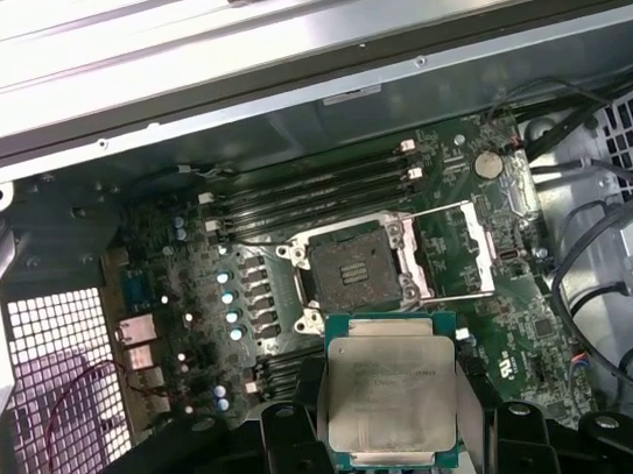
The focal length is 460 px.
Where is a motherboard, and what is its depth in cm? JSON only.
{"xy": [409, 220], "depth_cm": 32.5}
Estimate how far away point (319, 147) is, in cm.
32.8
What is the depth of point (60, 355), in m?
0.251
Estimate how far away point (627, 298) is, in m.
0.342
